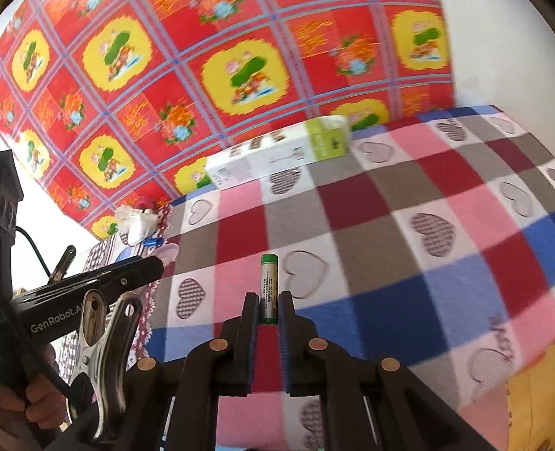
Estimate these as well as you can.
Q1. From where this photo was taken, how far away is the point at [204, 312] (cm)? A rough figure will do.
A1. 25 centimetres

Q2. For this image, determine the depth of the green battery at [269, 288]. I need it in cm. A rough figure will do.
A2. 12 centimetres

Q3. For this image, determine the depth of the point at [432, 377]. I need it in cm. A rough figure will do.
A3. 13 centimetres

